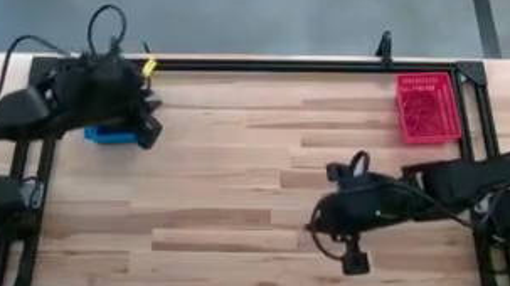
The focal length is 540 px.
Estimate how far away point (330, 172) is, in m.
0.87
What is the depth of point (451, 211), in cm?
73.9
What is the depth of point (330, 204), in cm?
79.8
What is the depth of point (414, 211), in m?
0.74
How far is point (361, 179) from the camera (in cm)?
74.9
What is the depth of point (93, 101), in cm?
81.4
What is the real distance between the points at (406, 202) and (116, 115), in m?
0.48
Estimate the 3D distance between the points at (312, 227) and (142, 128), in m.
0.33
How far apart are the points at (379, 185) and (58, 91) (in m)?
0.48
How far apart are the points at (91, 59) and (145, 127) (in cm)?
14.8
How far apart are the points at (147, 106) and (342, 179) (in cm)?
35.2
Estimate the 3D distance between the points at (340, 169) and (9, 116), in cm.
50.8
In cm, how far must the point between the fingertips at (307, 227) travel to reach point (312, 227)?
2.0
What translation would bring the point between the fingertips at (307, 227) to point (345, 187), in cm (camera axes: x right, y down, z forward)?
5.8, -7.3, -4.8
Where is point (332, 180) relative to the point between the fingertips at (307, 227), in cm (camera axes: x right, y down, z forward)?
3.4, -8.5, -6.0
